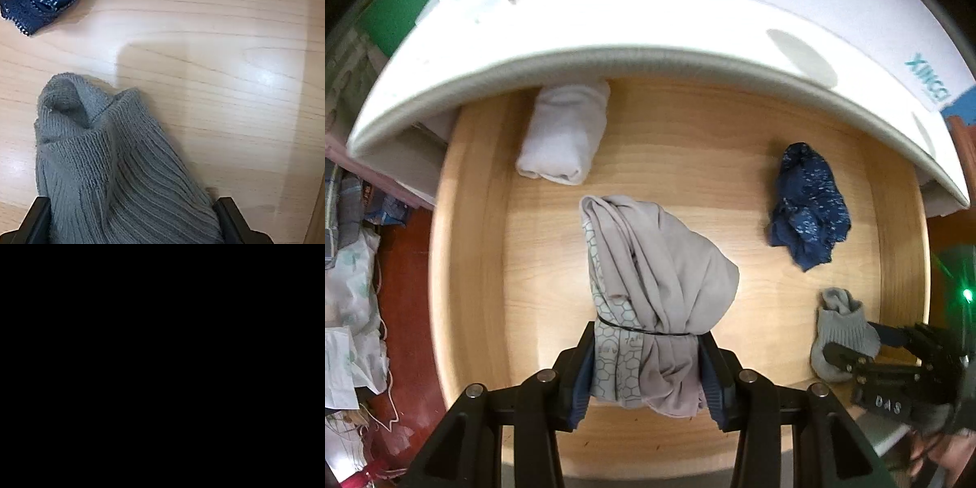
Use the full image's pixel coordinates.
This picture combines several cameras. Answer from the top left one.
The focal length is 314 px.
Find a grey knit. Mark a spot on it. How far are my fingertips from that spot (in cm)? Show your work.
Where the fingertips would meet: at (133, 209), depth ~ 12.9 cm
Grey knit: at (123, 211), depth ~ 9.5 cm
Ahead = object depth - fingertip depth = 9.5 - 12.9 = -3.4 cm
Right of the fingertips ~ -0.3 cm
Down from the fingertips ~ -0.9 cm
Total distance = sqrt(ahead**2 + right**2 + down**2) = sqrt((-3.4)**2 + (-0.3)**2 + (-0.9)**2) = 3.5 cm
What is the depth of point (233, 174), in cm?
10.3
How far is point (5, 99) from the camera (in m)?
0.109
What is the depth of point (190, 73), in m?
0.099
